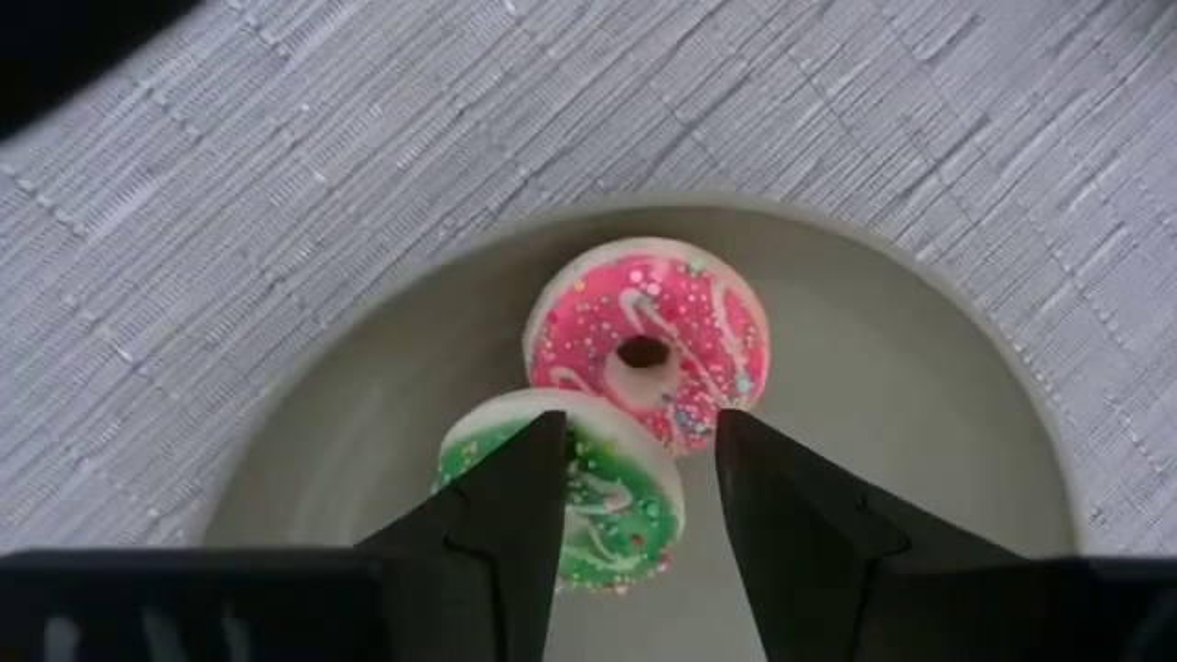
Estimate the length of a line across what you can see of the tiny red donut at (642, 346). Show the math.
Real size ≈ 4.7 cm
Opposite edges: (549, 284), (762, 388)
Apparent size = √((762 − 549)² + (388 − 284)²) = 237 px
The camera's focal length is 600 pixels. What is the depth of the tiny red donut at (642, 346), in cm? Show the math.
Depth = focal length × real size / apparent size = 600 × 4.7 / 237 = 11.9 cm
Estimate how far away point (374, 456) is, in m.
0.14
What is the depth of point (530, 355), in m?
0.12
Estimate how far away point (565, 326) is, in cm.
11.5
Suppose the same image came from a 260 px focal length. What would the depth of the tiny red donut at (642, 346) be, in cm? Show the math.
Depth = focal length × real size / apparent size = 260 × 4.7 / 237 = 5.2 cm
